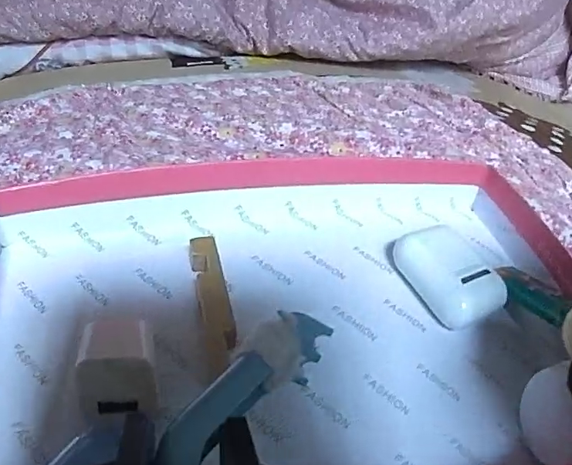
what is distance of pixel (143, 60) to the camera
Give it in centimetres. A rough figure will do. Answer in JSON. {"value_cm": 65}
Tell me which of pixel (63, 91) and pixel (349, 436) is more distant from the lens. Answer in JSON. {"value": "pixel (63, 91)"}
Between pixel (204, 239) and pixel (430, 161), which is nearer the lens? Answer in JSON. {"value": "pixel (204, 239)"}
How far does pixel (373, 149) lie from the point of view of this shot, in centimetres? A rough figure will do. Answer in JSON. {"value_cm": 35}
